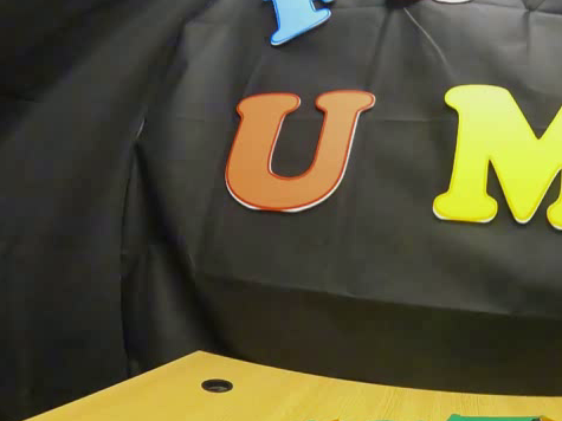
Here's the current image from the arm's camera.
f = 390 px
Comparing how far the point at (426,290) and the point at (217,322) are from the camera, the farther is the point at (217,322).
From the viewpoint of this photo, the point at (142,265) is 32.5 inches away.
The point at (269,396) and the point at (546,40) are 35.9 inches apart.
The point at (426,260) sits 22.5 inches from the camera.
